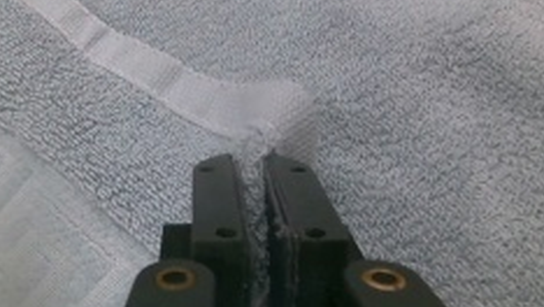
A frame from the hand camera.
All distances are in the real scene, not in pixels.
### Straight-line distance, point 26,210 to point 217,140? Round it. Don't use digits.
six centimetres

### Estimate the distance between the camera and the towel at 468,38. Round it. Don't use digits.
sixteen centimetres

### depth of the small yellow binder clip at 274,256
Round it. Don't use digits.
no small yellow binder clip in view

